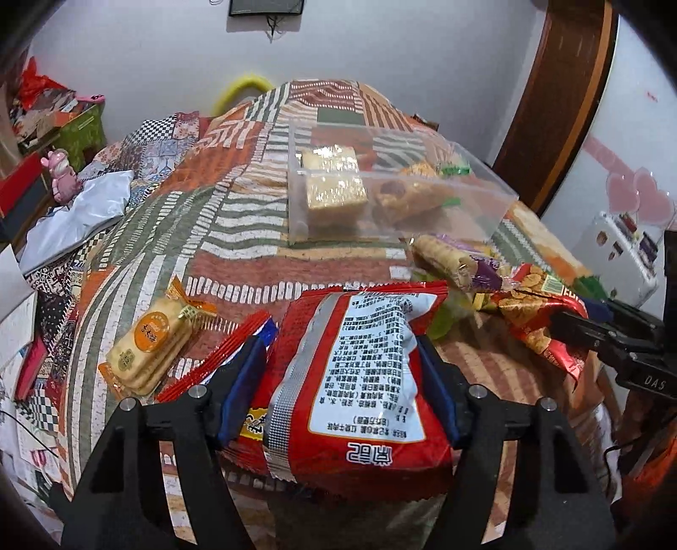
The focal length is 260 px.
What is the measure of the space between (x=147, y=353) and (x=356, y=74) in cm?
174.2

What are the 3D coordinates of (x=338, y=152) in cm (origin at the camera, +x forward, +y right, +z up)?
(24.5, -0.1, 12.3)

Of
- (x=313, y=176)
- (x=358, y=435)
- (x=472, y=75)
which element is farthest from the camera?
(x=472, y=75)

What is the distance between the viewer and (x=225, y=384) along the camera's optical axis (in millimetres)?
77

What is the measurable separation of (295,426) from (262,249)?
182mm

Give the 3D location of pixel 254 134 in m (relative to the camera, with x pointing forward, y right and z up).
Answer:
(0.407, -0.154, 0.252)

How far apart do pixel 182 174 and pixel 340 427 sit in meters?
0.45

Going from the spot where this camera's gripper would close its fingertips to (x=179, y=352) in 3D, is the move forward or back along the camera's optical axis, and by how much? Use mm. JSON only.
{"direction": "forward", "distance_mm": 23}

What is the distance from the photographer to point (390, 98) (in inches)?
57.46

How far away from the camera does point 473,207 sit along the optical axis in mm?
246

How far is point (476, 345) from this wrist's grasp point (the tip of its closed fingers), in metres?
0.11

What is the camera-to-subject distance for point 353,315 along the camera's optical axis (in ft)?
0.34

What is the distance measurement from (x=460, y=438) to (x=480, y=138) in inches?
99.33

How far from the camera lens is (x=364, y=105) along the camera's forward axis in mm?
559

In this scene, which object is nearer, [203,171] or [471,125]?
[203,171]

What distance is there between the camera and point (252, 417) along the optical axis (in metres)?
0.08

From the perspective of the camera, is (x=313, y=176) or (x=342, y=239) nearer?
(x=313, y=176)

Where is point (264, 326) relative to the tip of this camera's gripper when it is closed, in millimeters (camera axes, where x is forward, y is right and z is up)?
(27, -47, 1)

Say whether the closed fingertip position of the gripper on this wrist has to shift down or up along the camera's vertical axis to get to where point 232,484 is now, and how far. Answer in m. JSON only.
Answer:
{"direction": "down", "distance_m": 0.077}

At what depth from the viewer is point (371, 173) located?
8.08 inches

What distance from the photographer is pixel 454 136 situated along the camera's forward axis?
180.7 centimetres

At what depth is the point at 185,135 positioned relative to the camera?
731 millimetres

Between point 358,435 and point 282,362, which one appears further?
point 282,362

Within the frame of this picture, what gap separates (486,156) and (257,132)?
2.43m

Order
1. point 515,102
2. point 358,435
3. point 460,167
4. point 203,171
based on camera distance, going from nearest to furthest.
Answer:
point 358,435 → point 460,167 → point 203,171 → point 515,102

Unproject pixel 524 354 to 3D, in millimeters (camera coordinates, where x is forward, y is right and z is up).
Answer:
(159, 146, -64)

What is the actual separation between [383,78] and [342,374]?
5.976 ft
